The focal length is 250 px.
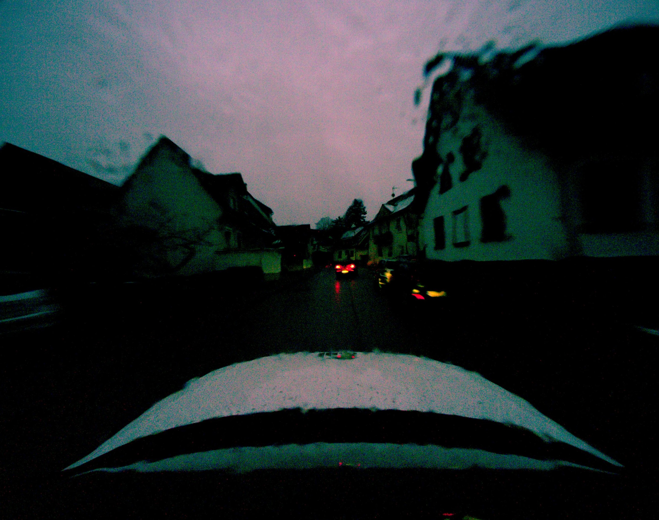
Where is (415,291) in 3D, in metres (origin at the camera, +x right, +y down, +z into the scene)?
(2.44, 0.96, 7.36)

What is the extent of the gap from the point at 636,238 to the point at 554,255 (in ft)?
6.71

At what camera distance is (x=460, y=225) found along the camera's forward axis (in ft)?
35.6

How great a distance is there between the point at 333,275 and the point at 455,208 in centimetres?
1084

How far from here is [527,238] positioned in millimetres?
7057

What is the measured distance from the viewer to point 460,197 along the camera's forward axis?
35.3 ft

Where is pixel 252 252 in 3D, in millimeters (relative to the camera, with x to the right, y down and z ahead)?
(-5136, -363, 15519)

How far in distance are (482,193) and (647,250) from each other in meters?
4.37

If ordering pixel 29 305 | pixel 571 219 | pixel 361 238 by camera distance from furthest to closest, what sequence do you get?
pixel 361 238 > pixel 571 219 > pixel 29 305

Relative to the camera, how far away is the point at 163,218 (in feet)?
53.0

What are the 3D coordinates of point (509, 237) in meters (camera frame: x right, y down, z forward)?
(5.54, -0.65, 7.79)

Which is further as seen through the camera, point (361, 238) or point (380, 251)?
point (361, 238)

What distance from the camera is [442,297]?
7.27 m

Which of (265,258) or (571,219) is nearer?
(571,219)

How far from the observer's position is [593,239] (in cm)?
622

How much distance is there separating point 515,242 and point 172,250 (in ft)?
60.0

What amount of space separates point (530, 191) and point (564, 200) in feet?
2.70

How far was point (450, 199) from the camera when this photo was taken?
11.7 metres

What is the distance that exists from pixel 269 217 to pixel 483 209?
95.6 feet

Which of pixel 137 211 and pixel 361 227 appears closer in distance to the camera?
pixel 137 211

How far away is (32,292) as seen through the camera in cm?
427

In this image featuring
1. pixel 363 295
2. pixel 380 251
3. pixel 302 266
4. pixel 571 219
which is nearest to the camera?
pixel 571 219

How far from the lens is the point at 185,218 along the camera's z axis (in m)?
16.1
